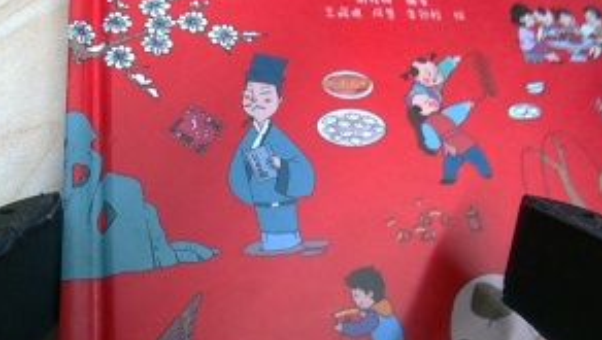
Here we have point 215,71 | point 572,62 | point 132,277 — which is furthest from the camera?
point 572,62

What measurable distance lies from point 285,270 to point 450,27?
8.1cm

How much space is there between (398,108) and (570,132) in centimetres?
4.4

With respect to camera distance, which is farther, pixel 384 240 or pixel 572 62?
pixel 572 62

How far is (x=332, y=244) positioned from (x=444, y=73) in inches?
2.15

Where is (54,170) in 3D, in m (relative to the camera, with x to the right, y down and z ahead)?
(-0.057, 0.000, 0.097)

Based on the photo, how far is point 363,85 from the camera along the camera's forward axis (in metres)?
0.109

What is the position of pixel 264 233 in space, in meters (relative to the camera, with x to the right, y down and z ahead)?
(-0.007, 0.013, 0.089)

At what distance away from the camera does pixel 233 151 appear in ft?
0.310

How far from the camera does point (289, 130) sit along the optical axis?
0.099 meters

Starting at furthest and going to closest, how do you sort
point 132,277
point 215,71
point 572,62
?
point 572,62 > point 215,71 > point 132,277

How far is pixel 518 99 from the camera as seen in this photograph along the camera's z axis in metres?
0.119

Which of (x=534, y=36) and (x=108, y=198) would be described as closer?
(x=108, y=198)

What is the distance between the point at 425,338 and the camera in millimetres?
89

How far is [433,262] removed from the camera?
0.096 metres

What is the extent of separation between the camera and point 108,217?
8.3 cm

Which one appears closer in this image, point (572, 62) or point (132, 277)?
point (132, 277)

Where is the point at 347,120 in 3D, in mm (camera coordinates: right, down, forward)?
(10, -11, 104)

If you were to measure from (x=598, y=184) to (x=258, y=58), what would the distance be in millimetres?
85

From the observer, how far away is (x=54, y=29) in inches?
4.40

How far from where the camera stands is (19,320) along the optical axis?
0.063m

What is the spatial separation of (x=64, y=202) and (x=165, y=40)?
0.144 feet
